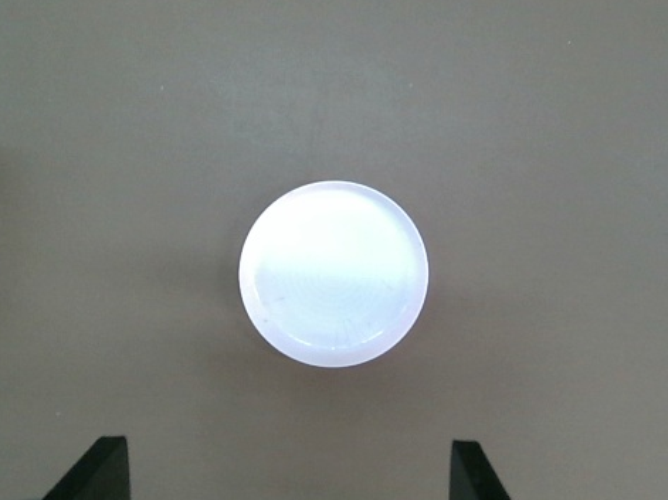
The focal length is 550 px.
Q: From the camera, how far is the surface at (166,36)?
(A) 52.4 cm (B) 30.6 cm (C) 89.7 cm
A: (A)
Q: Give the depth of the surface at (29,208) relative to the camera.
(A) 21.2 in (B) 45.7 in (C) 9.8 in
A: (A)
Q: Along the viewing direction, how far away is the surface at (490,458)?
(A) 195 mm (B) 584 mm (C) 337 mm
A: (B)
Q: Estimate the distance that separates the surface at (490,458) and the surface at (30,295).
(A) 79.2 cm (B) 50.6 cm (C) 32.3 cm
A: (B)
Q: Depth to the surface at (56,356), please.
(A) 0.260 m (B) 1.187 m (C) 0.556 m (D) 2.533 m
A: (C)
